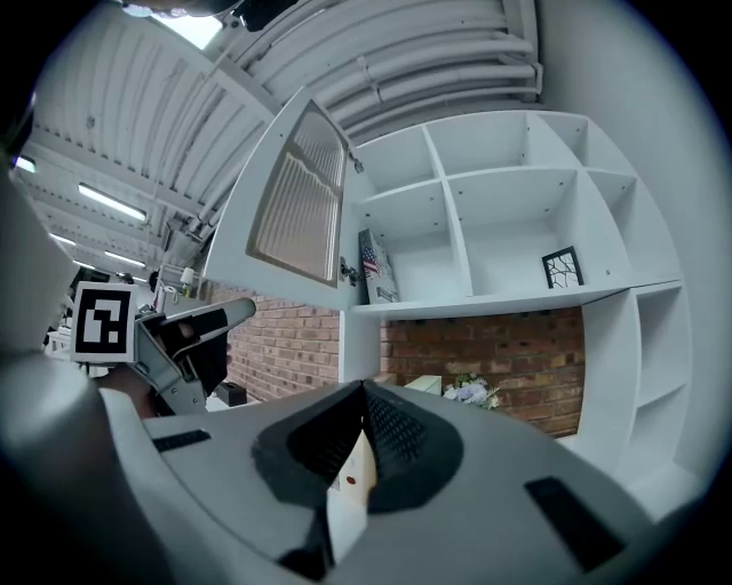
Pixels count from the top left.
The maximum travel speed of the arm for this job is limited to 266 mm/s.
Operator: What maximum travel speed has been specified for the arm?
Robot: The specified maximum travel speed for the arm is 266 mm/s.
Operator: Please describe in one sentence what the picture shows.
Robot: The picture is a wide-angle view past a gripper toward a white shelving unit with an open, glass-panelled cabinet door, set against a brick wall beneath a white industrial ceiling.
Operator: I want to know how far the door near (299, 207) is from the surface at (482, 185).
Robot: 454 millimetres
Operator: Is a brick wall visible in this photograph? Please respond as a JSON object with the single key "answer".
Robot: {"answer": "yes"}
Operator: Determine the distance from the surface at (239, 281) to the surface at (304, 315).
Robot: 702 millimetres
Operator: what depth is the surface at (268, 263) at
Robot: 240 millimetres
